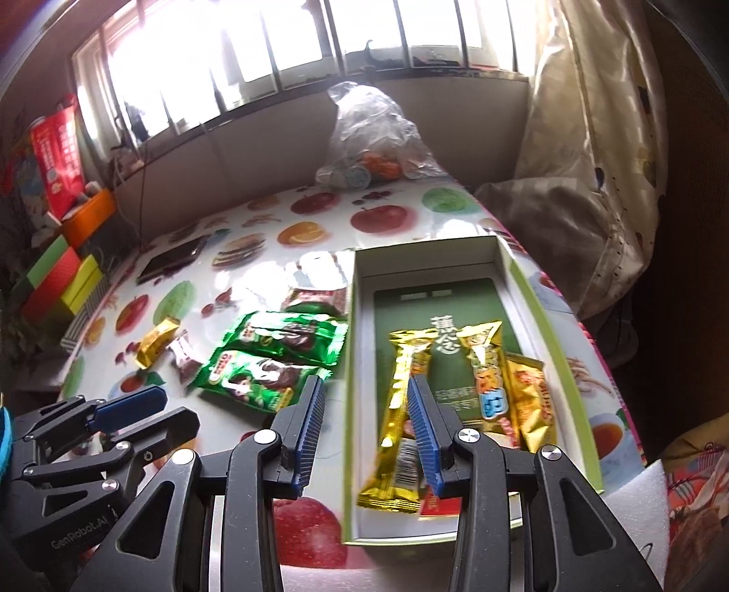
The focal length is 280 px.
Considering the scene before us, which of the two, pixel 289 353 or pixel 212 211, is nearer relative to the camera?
pixel 289 353

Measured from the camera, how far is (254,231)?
17.35 inches

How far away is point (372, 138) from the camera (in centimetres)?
40.2

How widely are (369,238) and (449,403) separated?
0.235 metres

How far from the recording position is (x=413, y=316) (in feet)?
0.800

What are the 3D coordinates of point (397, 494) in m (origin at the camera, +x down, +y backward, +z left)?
(0.107, -0.136, -0.020)

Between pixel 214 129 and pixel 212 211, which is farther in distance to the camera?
pixel 212 211

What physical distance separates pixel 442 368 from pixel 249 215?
0.470 meters

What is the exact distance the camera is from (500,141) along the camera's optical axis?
0.524m

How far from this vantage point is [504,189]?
1.749ft

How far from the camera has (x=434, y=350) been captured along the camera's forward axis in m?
0.216

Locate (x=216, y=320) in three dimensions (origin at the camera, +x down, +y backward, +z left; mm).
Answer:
(12, -296, 171)

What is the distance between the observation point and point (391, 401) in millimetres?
174

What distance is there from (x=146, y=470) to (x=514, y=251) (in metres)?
0.452

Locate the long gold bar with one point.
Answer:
(401,410)

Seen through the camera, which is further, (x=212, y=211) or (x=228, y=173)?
(x=212, y=211)

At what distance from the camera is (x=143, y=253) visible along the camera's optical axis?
52.7 cm

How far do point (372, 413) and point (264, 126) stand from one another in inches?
23.50
